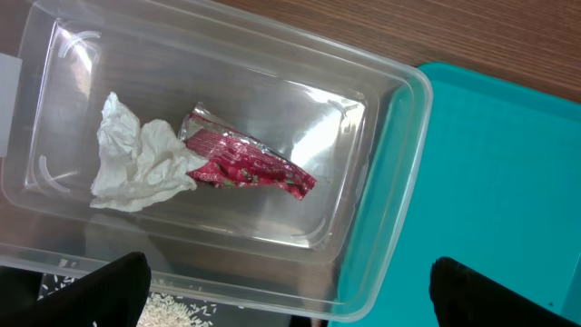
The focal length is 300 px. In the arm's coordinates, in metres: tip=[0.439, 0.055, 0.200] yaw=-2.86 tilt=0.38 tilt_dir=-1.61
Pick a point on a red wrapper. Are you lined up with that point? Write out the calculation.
Red wrapper: at (245, 164)
Where the gripper would land: (266, 184)
Error right in the picture ≈ -0.018 m
Error up in the picture ≈ 0.018 m
Picture right, in the arm's axes = (cos(yaw), sin(yaw)) = (cos(-2.86), sin(-2.86)) = (-0.961, -0.278)
Picture up, in the arm's axes = (-sin(yaw), cos(yaw)) = (0.278, -0.961)
Move = error right × picture right + error up × picture up = -0.018 × (-0.961, -0.278) + 0.018 × (0.278, -0.961) = (0.022, -0.012) m
Target = tip + move = (0.439, 0.055) + (0.022, -0.012) = (0.461, 0.043) m
Length of the move = √(0.022² + (-0.012)²) = 0.025 m
Lined up (within 0.02 m)? 0.025 ≥ 0.02, so no
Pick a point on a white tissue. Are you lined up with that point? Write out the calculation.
White tissue: at (148, 159)
Where the gripper would land: (266, 184)
Error right in the picture ≈ -0.096 m
Error up in the picture ≈ 0.023 m
Picture right, in the arm's axes = (cos(yaw), sin(yaw)) = (cos(-2.86), sin(-2.86)) = (-0.961, -0.278)
Picture up, in the arm's axes = (-sin(yaw), cos(yaw)) = (0.278, -0.961)
Move = error right × picture right + error up × picture up = -0.096 × (-0.961, -0.278) + 0.023 × (0.278, -0.961) = (0.099, 0.005) m
Target = tip + move = (0.439, 0.055) + (0.099, 0.005) = (0.538, 0.060) m
Length of the move = √(0.099² + 0.005²) = 0.099 m
Lined up (within 0.02 m)? 0.099 ≥ 0.02, so no
